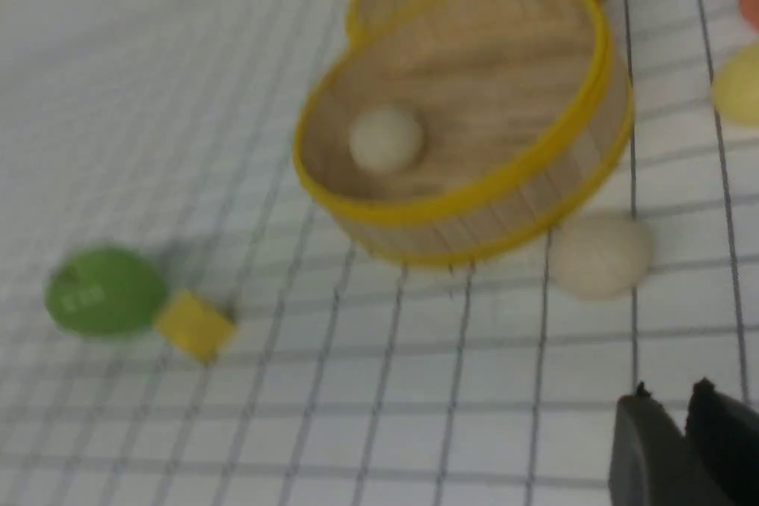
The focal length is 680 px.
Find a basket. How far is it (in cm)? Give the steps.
Position in the image: (506, 69)
Endpoints: (295, 133), (630, 133)
Size in the image = 630 - 295 = 335 px
Physical size ≈ 22.4 cm
Distance from the camera = focal length × physical size / size in the image = 680 × 22.4 / 335 = 45.5 cm
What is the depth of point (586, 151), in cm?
37.9
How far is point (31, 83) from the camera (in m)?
1.02
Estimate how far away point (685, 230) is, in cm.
36.4
